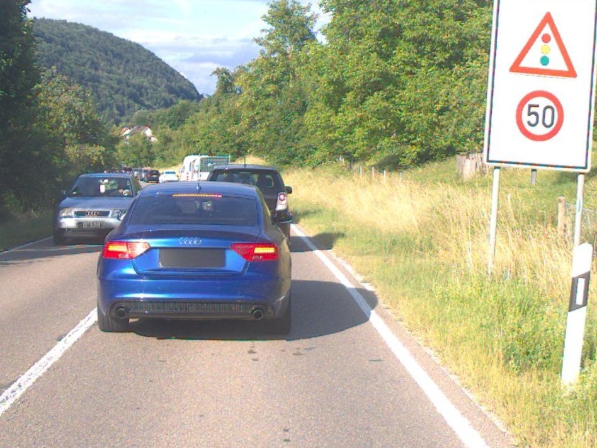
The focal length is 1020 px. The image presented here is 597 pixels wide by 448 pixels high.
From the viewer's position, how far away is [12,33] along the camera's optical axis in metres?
21.6

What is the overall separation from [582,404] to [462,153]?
3529cm

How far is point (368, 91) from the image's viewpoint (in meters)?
48.2

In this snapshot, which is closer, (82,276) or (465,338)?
(465,338)

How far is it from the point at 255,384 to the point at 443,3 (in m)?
42.6

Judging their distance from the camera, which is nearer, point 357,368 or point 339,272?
point 357,368

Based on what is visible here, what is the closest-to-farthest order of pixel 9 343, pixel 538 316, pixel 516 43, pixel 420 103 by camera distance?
pixel 9 343
pixel 538 316
pixel 516 43
pixel 420 103

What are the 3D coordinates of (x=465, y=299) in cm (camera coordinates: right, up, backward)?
(182, -79, -1119)

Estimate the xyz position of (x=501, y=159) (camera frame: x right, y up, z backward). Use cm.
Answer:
(238, 72, -1192)

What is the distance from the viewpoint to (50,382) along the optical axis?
24.0ft

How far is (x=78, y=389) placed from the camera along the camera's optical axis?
717 cm

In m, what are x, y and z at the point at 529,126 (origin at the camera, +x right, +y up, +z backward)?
(2.71, 1.08, -11.92)

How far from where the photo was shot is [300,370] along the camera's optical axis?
797 centimetres

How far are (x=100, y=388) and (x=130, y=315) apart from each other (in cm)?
174

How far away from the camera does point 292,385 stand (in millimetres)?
7547

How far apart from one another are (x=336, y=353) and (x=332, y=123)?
43.5m

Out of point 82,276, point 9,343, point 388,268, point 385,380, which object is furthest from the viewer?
point 388,268

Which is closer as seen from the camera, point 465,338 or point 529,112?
point 465,338

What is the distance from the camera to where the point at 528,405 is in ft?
22.1

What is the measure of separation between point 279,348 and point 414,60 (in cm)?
4158

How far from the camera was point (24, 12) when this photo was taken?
22484 mm

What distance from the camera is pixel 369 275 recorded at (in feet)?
50.5

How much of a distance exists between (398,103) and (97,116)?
14.5 meters
